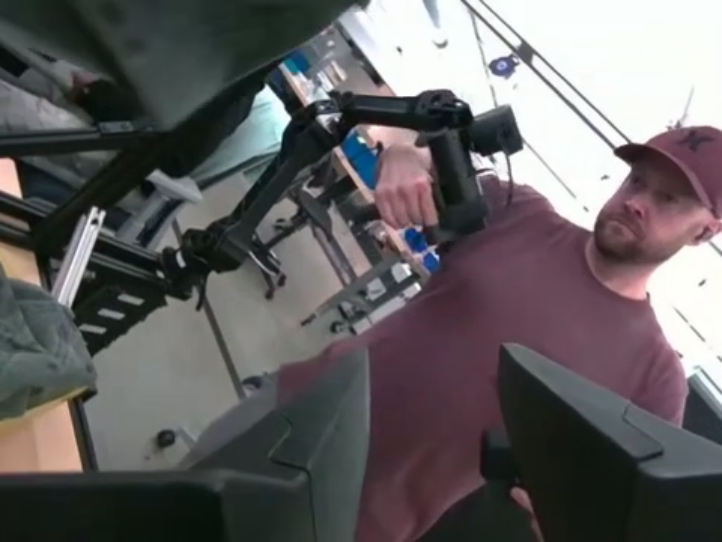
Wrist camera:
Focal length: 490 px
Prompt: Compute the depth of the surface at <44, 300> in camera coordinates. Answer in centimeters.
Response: 48.2

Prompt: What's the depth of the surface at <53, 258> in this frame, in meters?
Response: 0.681

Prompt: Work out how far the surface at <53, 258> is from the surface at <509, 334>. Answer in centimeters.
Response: 63.7

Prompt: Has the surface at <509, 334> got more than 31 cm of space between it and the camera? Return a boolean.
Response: true

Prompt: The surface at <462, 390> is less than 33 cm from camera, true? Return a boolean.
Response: false

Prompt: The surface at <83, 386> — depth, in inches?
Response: 19.0

